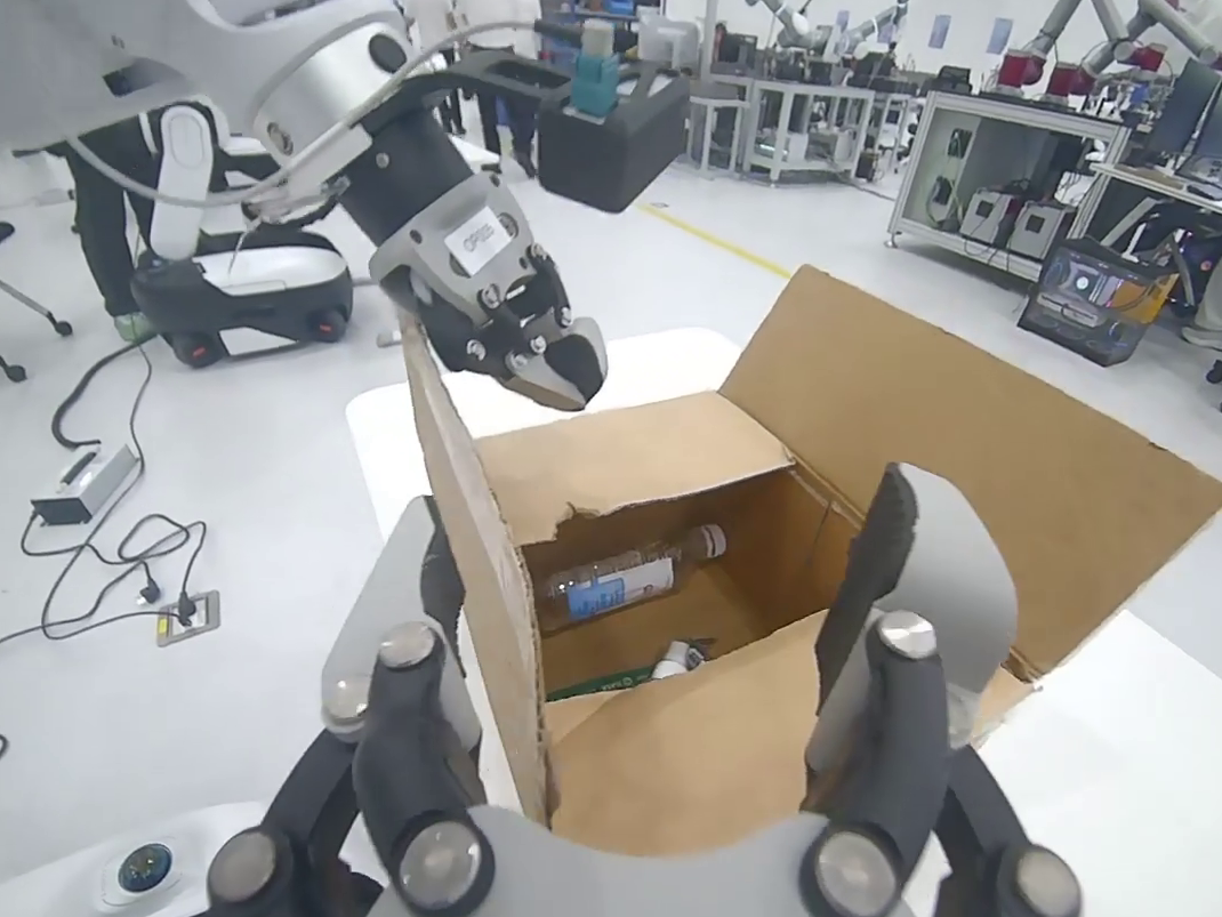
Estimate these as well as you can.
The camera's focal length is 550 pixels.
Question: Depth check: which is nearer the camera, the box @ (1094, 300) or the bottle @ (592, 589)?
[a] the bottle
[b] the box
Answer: a

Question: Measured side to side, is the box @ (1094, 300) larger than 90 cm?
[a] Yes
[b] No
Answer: b

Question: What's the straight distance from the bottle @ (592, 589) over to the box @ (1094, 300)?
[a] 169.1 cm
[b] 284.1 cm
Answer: b

